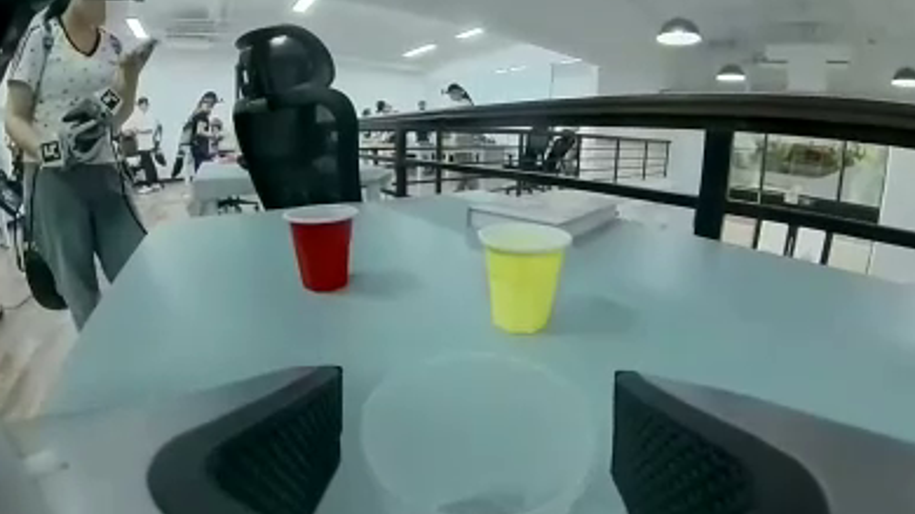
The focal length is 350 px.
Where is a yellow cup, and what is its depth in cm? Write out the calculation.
Position in the image: (524, 275)
Edge pixels: (486, 278), (559, 278)
Size in pixels = 559 - 486 = 73 px
Physical size ≈ 5.8 cm
Depth = focal length * physical size / size in pixels = 350 * 5.8 / 73 = 27.8 cm
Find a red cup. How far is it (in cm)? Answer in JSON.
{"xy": [324, 247], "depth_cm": 33.6}
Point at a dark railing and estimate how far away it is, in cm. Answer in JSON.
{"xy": [801, 120], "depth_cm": 54.1}
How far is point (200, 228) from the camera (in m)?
0.55
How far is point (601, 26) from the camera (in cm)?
493.2
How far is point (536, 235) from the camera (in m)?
0.30
